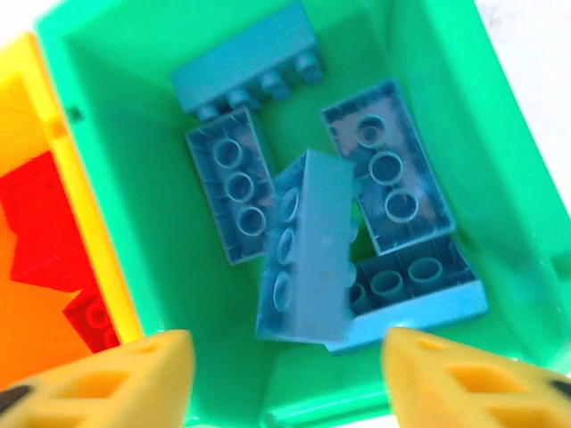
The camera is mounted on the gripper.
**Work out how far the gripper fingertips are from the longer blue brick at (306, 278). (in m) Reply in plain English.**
From the end effector fingertips to the longer blue brick at (306, 278) it is 0.028 metres.

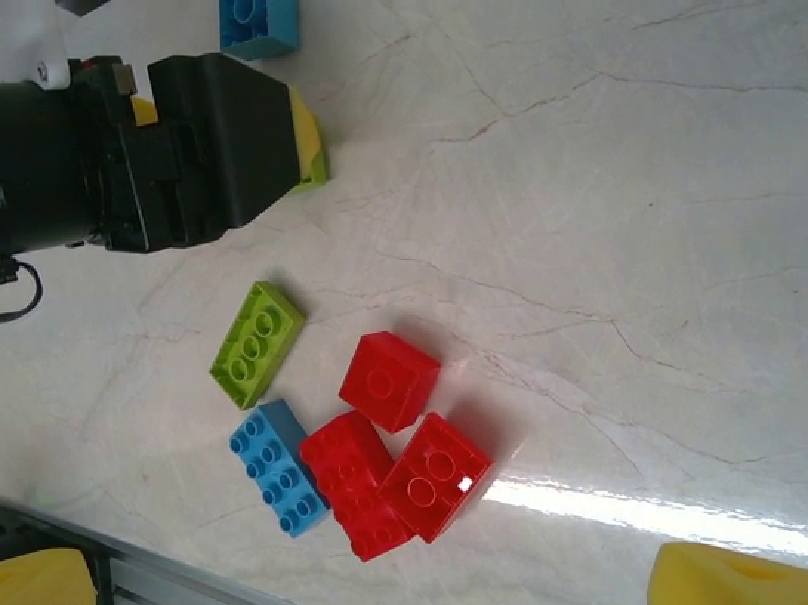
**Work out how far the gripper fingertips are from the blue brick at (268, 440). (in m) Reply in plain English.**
From the end effector fingertips to the blue brick at (268, 440) it is 0.207 metres.

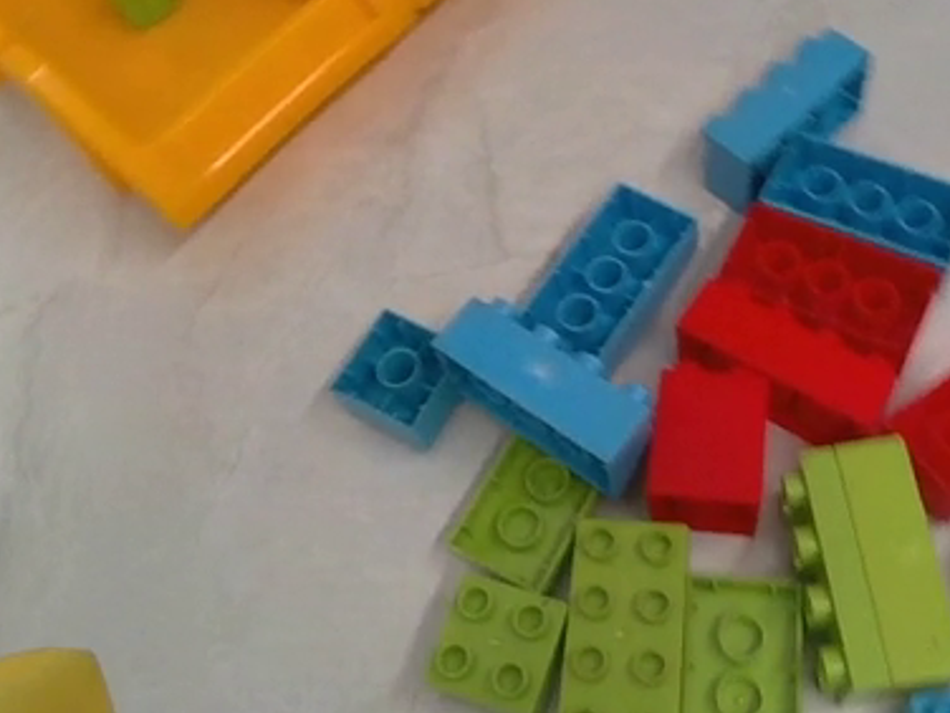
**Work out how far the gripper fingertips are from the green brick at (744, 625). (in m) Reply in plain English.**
From the end effector fingertips to the green brick at (744, 625) it is 0.192 metres.

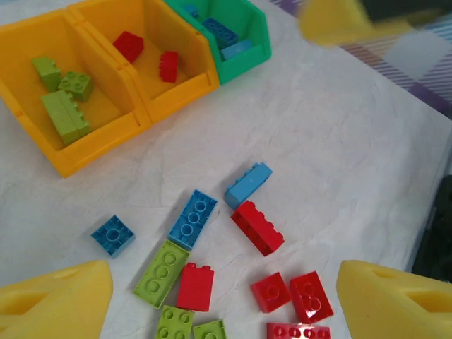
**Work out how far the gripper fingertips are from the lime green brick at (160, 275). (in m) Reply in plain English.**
From the end effector fingertips to the lime green brick at (160, 275) it is 0.224 metres.

